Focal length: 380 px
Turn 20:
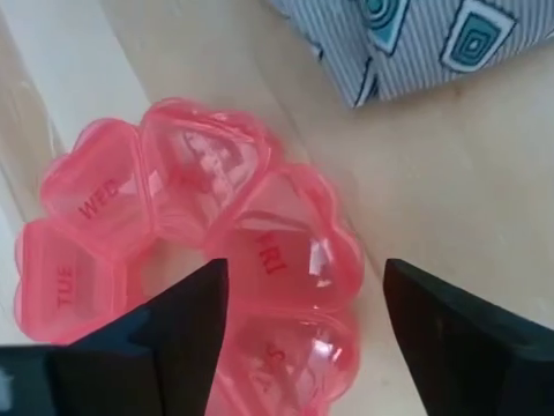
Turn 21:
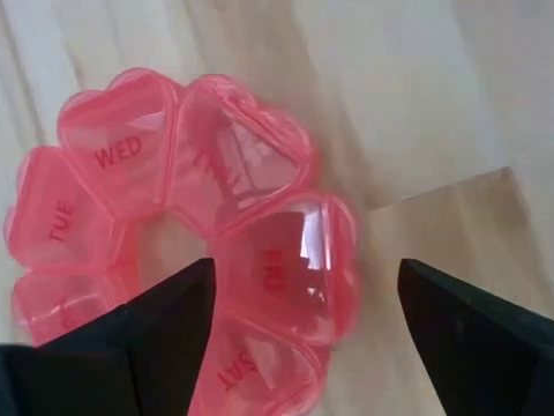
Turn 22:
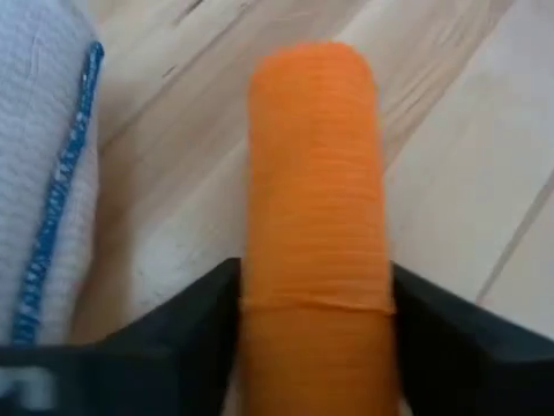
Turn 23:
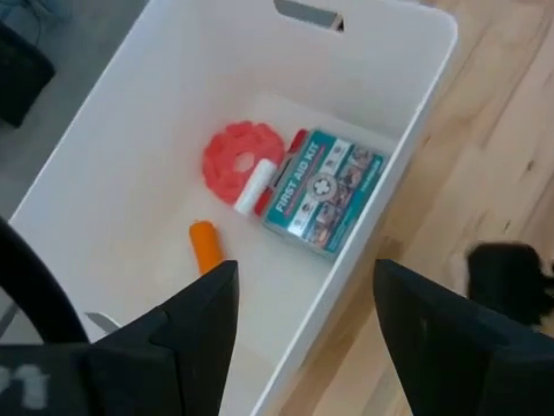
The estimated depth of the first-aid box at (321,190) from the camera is 17.9 inches.
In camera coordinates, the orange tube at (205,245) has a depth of 19.6 inches.
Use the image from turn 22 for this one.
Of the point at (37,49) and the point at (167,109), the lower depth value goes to the point at (37,49).
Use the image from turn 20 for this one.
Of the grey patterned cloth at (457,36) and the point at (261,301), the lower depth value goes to the grey patterned cloth at (457,36).
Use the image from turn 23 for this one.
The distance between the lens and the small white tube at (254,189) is 18.9 inches.
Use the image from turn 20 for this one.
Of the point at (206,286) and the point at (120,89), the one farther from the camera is the point at (120,89).
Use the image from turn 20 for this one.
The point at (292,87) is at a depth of 4.8 inches.
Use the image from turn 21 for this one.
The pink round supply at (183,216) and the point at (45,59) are 3.5 inches apart.
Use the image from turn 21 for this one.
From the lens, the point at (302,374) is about 4.4 inches away.
